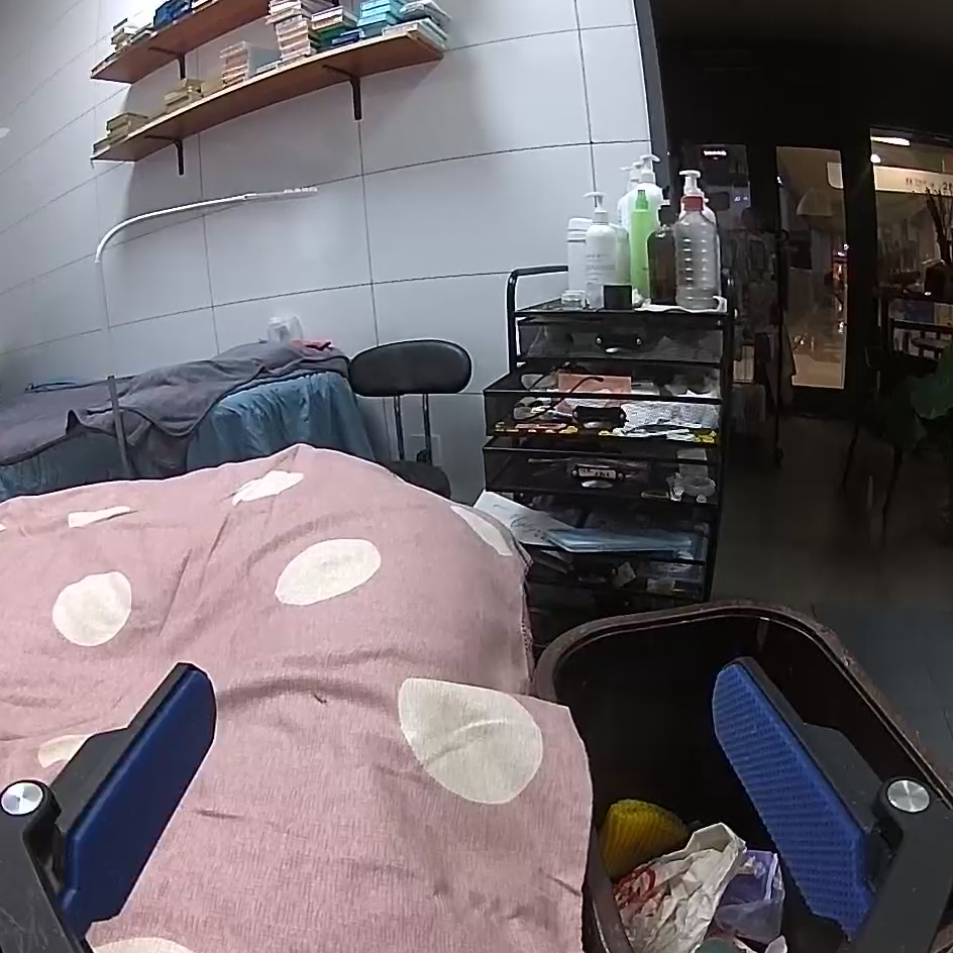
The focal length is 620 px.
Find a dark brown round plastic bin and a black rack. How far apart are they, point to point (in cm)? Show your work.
Dark brown round plastic bin: at (634, 682), depth ≈ 42.4 cm
Black rack: at (566, 450), depth ≈ 84.1 cm
Offset across the image ≈ 19.7 cm
Depth offset = 84.1 - 42.4 = 41.7 cm
Total distance = √(offset across the image² + depth offset²) = √(19.7² + 41.7²) = 46.1 cm
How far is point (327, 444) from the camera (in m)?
1.392
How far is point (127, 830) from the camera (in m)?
0.070
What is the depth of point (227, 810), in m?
0.194
